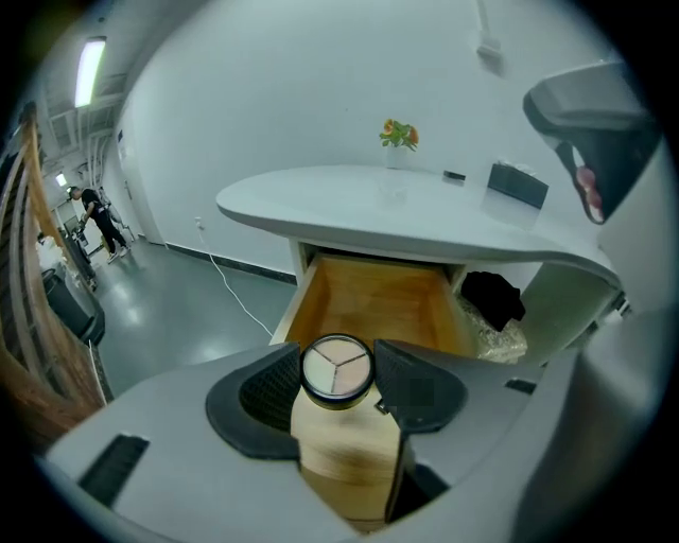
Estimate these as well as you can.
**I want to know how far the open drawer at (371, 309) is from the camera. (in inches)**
12.0 in.

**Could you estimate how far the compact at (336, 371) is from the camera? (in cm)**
8.5 cm.

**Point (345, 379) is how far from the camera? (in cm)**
8.2 cm.

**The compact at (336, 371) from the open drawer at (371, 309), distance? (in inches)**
9.1 in.

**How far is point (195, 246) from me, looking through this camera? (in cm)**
121.8 cm.

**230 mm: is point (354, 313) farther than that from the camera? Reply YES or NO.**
YES.

